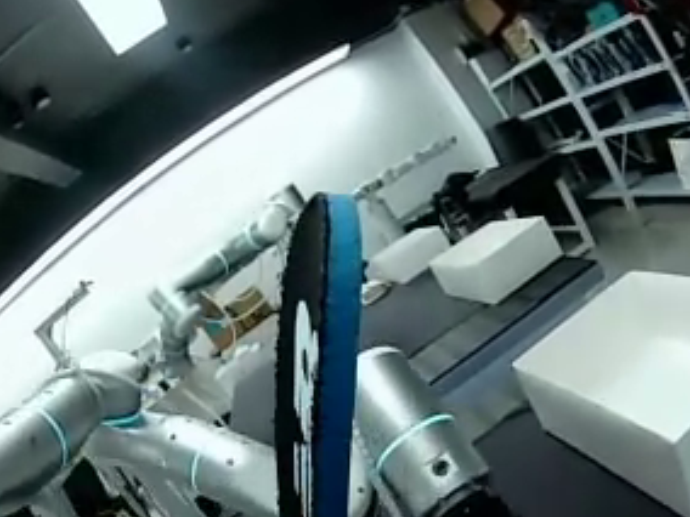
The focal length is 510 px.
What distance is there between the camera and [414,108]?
5.02m

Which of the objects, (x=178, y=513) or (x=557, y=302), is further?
(x=178, y=513)

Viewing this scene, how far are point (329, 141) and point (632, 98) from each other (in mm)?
2817

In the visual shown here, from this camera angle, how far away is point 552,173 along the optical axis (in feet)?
11.31

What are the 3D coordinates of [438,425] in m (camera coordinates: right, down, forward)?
(0.095, 0.165, 0.486)

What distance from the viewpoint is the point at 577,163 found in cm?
485.2

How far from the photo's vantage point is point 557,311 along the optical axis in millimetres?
1318

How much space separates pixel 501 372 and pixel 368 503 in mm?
705

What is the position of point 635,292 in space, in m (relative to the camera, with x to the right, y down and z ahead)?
(0.507, 0.033, 0.796)

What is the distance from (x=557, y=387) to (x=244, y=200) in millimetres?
4354

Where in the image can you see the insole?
(317,418)

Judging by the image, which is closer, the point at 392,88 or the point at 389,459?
the point at 389,459

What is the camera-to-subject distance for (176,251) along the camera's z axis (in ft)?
15.25

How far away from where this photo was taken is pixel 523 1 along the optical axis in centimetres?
348.7

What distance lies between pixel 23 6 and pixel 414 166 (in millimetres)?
3141

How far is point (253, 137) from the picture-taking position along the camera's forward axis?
481.3 centimetres

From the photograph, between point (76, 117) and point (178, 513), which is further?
point (76, 117)

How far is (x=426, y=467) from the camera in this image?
456mm
